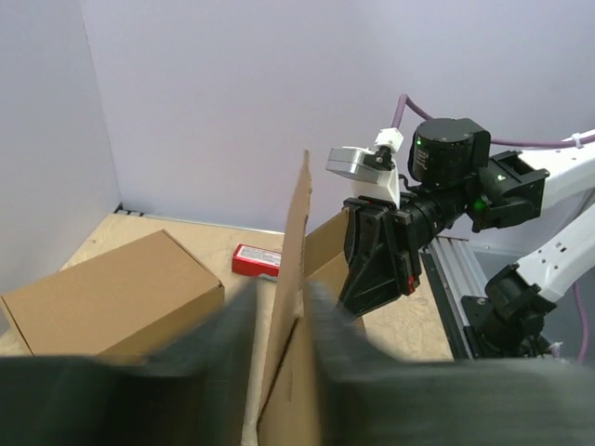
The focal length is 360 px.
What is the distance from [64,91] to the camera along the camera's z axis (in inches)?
24.07

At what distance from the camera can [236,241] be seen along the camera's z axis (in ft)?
2.56

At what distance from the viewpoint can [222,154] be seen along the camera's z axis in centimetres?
77.3

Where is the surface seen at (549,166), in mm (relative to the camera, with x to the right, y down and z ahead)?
(272, -65, 396)

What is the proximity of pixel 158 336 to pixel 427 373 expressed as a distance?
56.7 cm

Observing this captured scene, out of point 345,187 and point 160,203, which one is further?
point 160,203

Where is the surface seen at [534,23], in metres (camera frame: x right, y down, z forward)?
(0.387, -0.339, 0.601)

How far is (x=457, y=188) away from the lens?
38.9 centimetres

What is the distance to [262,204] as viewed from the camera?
0.84 metres

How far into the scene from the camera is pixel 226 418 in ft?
0.27

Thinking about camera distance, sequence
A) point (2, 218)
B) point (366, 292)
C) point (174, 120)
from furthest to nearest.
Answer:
point (174, 120)
point (2, 218)
point (366, 292)

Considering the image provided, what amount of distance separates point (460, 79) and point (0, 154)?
746 mm

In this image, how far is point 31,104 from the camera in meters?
0.54

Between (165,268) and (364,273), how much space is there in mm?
379

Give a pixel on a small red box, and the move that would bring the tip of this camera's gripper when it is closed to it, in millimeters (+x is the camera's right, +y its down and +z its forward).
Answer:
(257, 261), offset (-76, 41, 522)

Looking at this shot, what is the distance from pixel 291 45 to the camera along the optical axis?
2.111 ft

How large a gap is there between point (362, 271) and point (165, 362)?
0.30m

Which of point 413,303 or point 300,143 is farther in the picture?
point 300,143
